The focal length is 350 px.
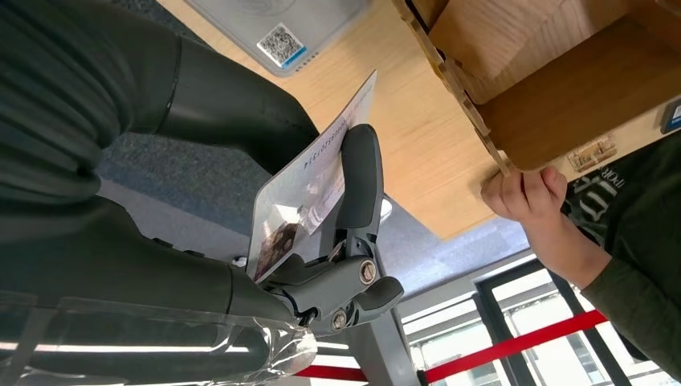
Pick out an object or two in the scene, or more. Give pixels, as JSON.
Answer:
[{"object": "ID card", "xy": [310, 188]}]

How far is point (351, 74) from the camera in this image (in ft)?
0.945

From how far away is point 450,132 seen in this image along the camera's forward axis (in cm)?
37.1

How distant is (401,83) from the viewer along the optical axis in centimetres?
30.6

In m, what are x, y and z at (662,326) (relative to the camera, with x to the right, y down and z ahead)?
(0.518, 0.207, 0.549)

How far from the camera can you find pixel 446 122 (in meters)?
0.358

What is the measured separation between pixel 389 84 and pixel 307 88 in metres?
0.074

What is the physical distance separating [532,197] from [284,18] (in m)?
0.370

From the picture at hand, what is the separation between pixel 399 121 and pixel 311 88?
3.90 inches

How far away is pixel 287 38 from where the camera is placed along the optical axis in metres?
0.219

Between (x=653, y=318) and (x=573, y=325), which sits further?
(x=573, y=325)

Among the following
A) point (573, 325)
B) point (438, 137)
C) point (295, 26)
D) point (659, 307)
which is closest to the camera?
point (295, 26)

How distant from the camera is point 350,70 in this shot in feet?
0.935

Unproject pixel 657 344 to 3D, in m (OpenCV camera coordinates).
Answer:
(0.513, 0.237, 0.554)

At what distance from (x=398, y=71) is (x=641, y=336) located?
62.6 cm

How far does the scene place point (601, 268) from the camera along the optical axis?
58.8 cm

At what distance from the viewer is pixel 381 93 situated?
1.020 ft

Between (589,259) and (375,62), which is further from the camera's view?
(589,259)
